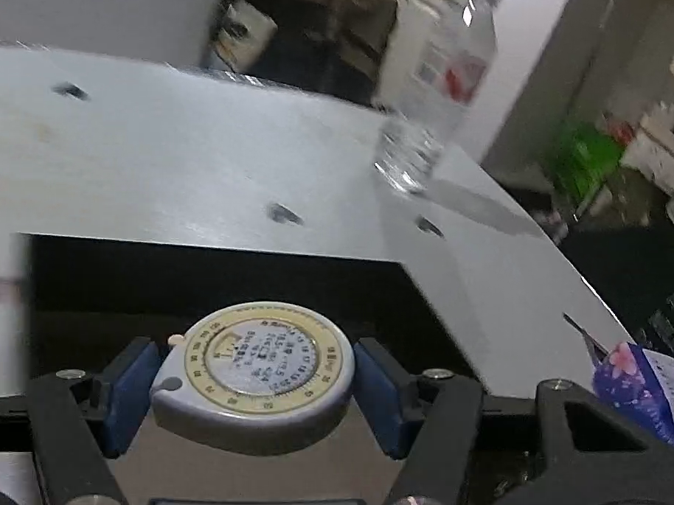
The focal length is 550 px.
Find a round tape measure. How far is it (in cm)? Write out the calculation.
Position in the image: (258, 377)
Edge pixels: (165, 361), (349, 391)
Span in pixels = sqrt((349 - 165)^2 + (391 - 361)^2) = 186 px
Real span: about 4.3 cm
Distance = focal length * real span / span in pixels = 550 * 4.3 / 186 = 12.7 cm
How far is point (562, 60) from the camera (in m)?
1.65
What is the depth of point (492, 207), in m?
0.61
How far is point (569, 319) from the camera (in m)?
0.46
